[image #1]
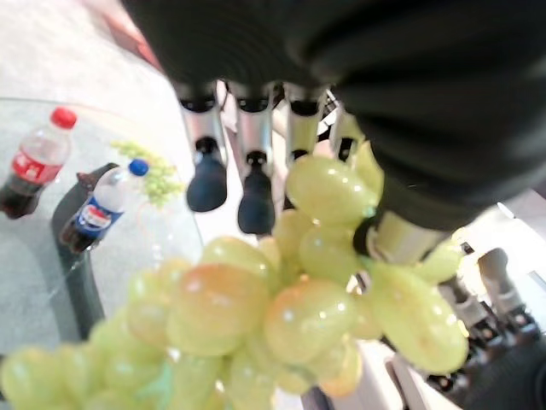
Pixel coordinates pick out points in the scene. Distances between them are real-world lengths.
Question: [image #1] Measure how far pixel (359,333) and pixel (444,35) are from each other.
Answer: Looks like 0.106 meters.

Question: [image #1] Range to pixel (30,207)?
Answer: Looks like 0.456 meters.

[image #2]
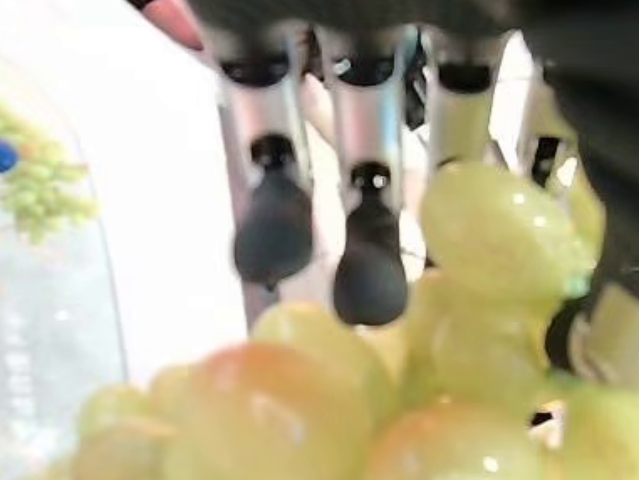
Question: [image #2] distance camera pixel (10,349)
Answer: I'd estimate 0.686 meters.

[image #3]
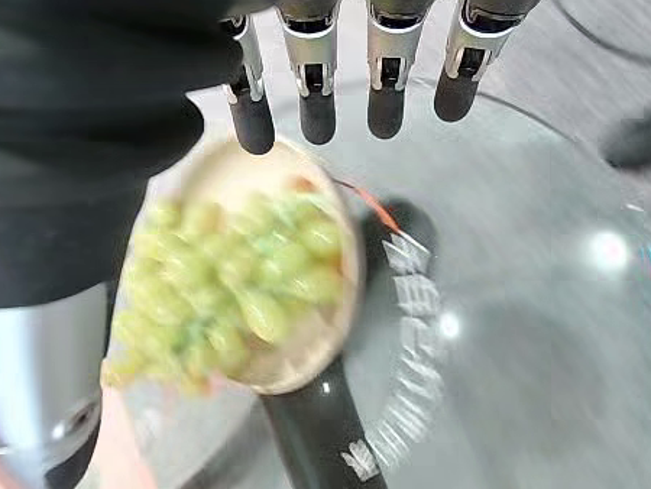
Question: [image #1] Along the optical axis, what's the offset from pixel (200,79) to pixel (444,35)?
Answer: Around -0.038 meters, I think.

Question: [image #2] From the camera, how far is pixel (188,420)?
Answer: It's roughly 0.104 meters from the lens.

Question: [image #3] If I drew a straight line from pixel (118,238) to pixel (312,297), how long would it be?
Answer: Around 0.228 meters.

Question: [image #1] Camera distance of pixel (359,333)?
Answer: It's 0.114 meters away.

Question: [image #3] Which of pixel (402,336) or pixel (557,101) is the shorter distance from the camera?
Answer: Pixel (402,336) is nearer the lens.

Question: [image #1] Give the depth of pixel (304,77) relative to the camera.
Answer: 0.072 meters or so.

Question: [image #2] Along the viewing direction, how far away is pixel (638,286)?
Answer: The depth is 0.070 meters.

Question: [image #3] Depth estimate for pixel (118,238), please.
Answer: It's 0.066 meters away.

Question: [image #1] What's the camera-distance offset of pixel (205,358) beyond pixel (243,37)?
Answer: Around 0.051 meters deeper.

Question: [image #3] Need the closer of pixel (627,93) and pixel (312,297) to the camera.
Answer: The nearer one is pixel (312,297).

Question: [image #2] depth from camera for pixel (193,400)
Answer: 0.105 meters.

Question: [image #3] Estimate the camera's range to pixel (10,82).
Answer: Its depth is about 0.041 meters.

